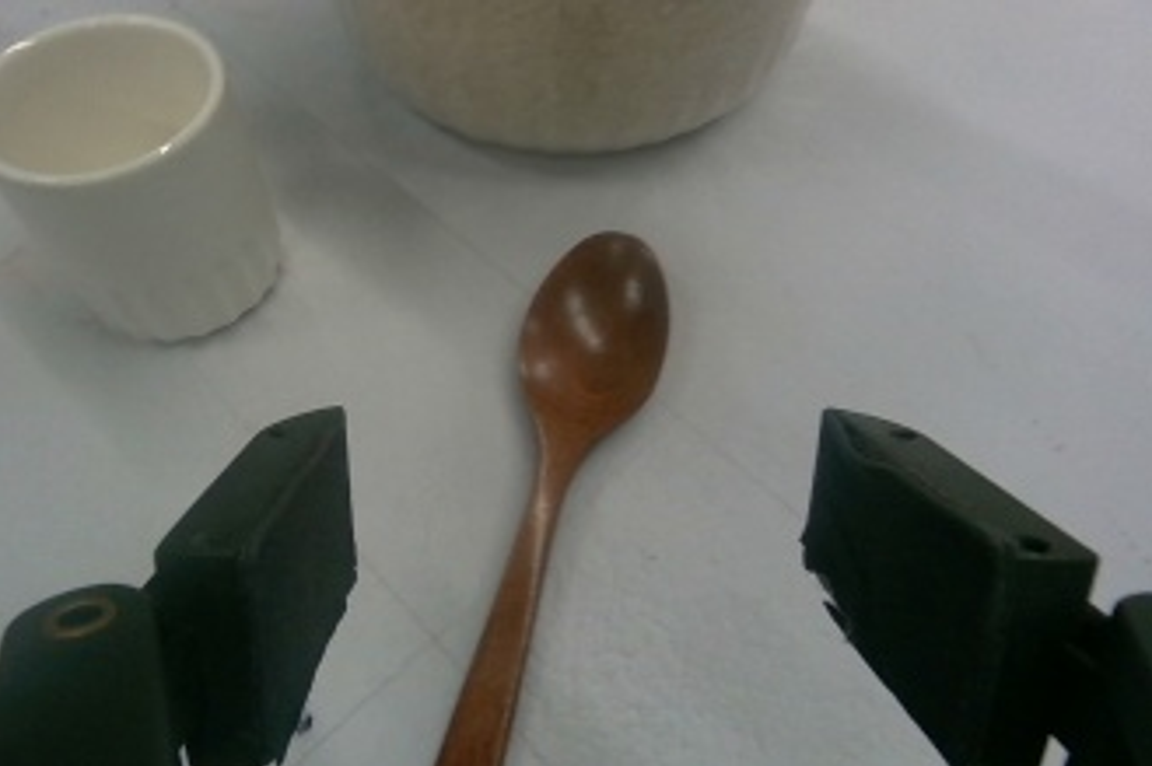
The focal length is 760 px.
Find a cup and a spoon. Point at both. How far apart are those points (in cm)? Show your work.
Cup: at (103, 131), depth ~ 22.0 cm
Spoon: at (593, 337), depth ~ 21.5 cm
Offset across the image ~ 15.4 cm
Depth offset = 22.0 - 21.5 = 0.5 cm
Distance = sqrt(offset across the image**2 + depth offset**2) = sqrt(15.4**2 + 0.5**2) = 15.4 cm
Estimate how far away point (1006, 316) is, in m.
0.237
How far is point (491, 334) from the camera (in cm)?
23.4
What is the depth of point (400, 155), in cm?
27.1
